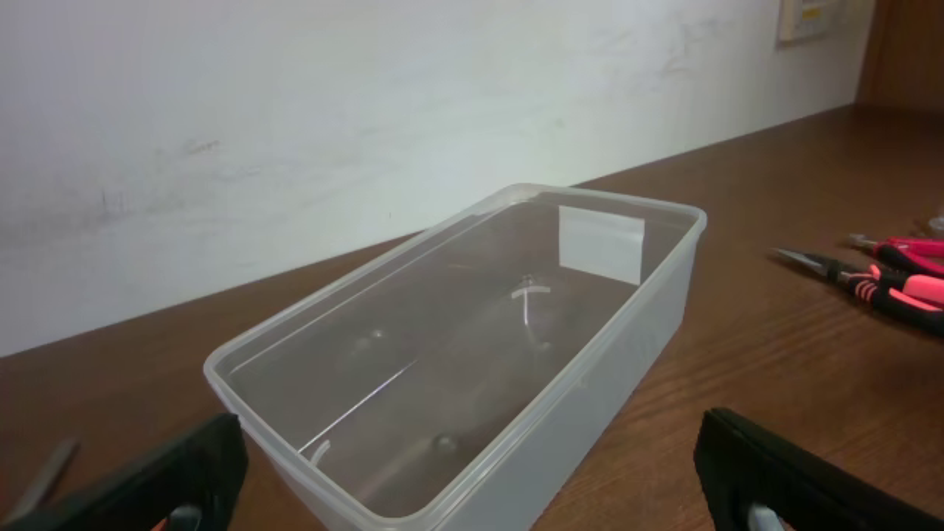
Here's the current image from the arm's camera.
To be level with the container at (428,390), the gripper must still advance 224 mm.
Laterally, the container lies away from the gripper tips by 35 mm to the left.
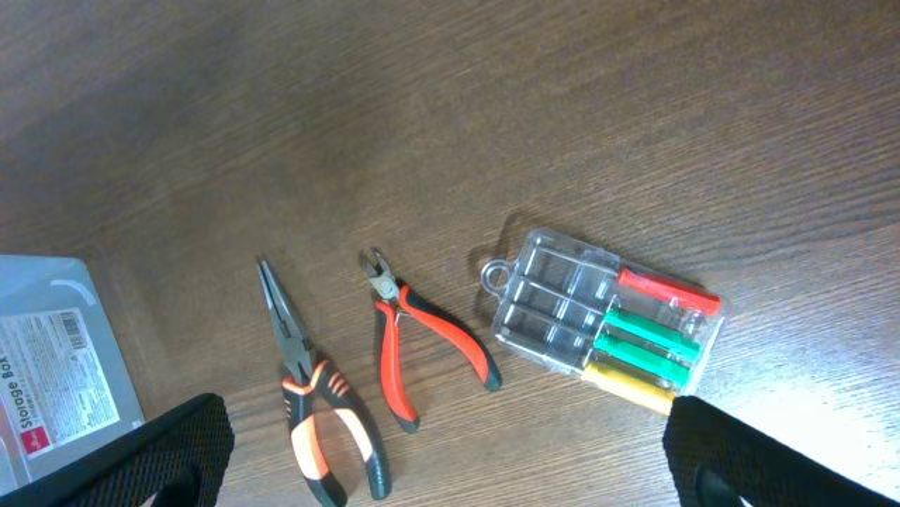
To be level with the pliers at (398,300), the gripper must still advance 168 mm.
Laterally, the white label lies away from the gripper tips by 230 mm to the left.
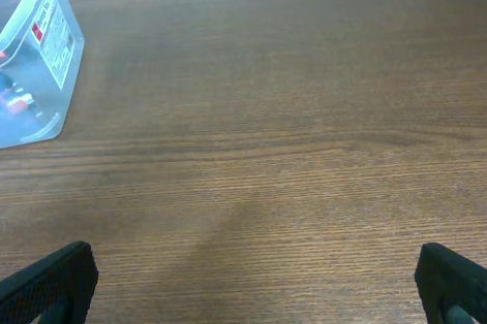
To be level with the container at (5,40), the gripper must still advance 166 mm.
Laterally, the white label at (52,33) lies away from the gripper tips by 183 mm to the left.
